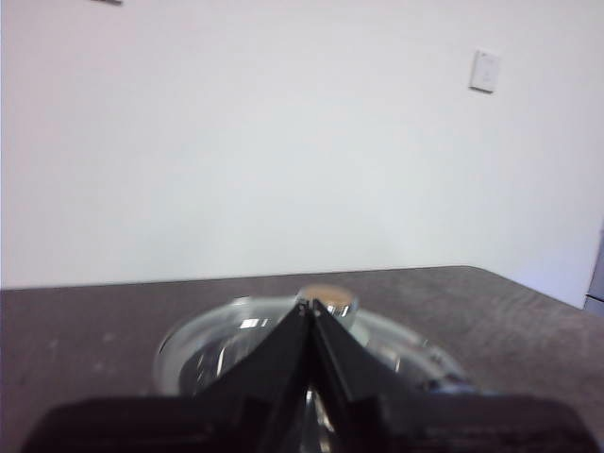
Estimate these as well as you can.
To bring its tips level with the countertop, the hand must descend 26.0 cm.
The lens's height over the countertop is 31.6 cm.
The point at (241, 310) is 14.3 cm above the countertop.
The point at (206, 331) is 13.5 cm above the countertop.
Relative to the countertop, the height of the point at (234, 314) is 14.1 cm.
